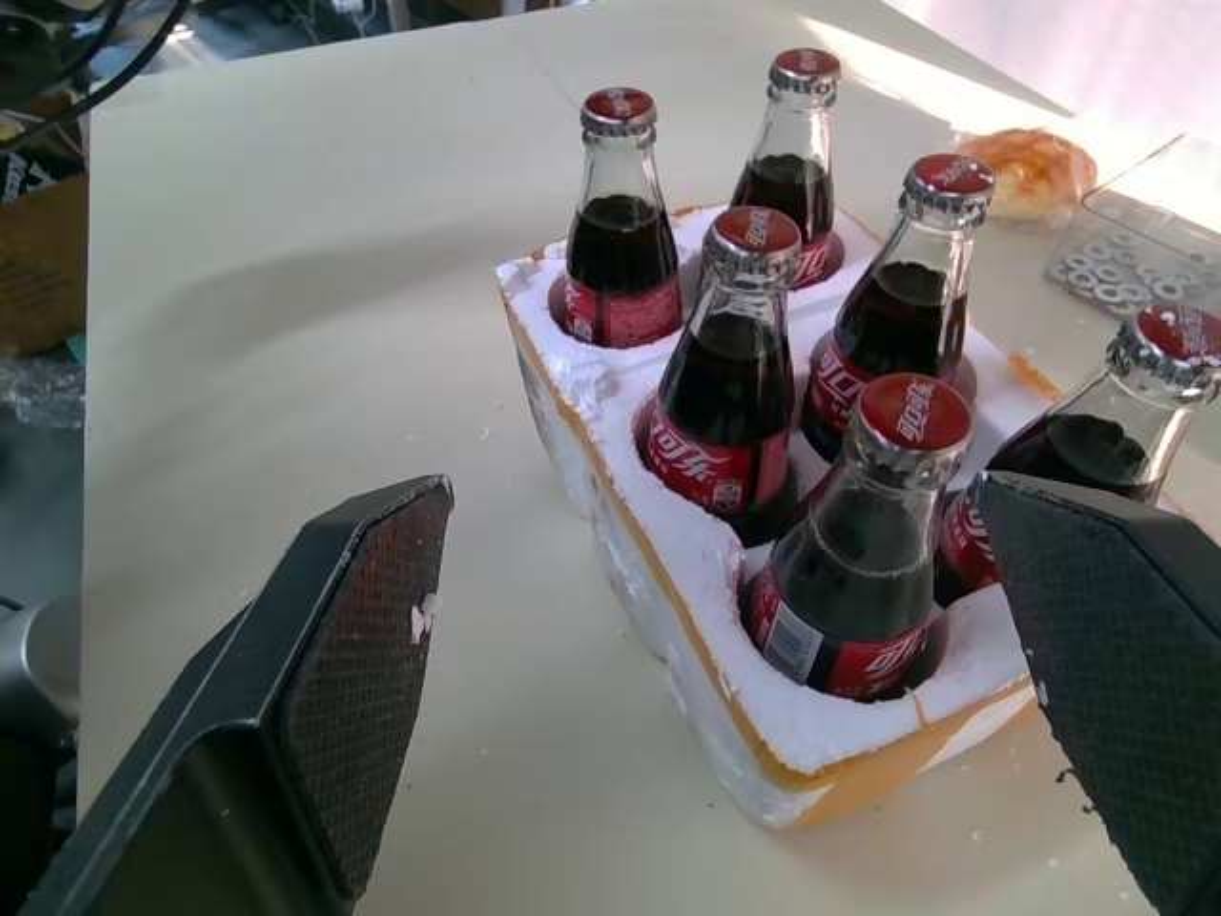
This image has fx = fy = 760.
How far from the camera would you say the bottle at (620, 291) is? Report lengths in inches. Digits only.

11.8

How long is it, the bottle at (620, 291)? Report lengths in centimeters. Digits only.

9.8

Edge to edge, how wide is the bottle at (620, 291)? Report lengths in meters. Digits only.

0.036

